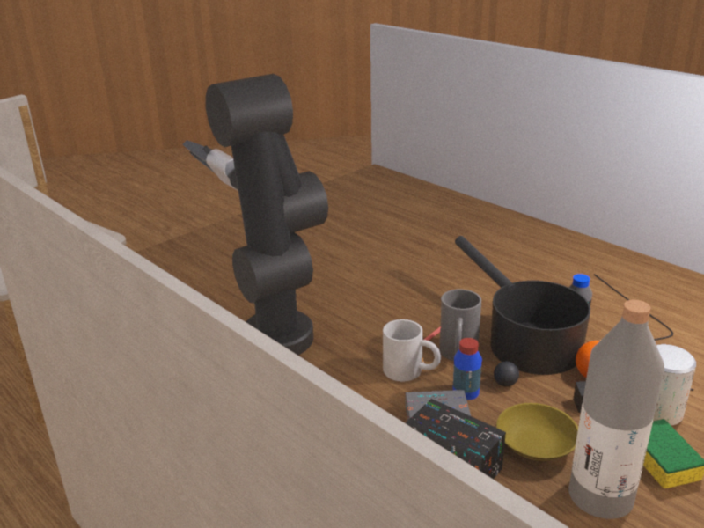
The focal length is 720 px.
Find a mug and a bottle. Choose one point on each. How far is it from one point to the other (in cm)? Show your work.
Mug: at (407, 352), depth ≈ 122.9 cm
Bottle: at (467, 369), depth ≈ 117.9 cm
Offset in the image plane ≈ 9.7 cm
Depth offset = 122.9 − 117.9 = 5.0 cm
Straight-line distance = √(offset in the image plane² + depth offset²) = √(9.7² + 5.0²) = 10.9 cm
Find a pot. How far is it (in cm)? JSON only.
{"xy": [535, 312], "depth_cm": 139.3}
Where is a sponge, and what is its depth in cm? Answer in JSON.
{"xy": [671, 457], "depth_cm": 103.3}
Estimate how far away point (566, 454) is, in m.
1.051
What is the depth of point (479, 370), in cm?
118.8
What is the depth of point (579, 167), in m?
1.692
